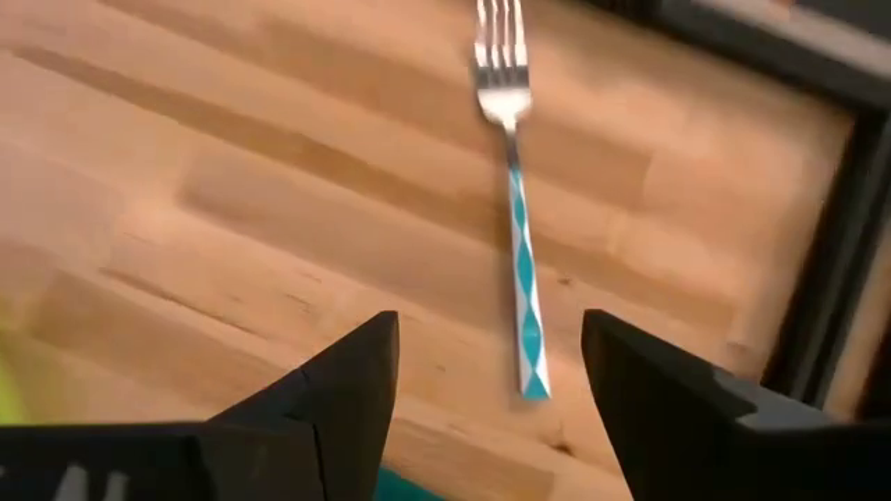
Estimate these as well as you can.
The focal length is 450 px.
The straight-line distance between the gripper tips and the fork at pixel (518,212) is 14.0 cm.
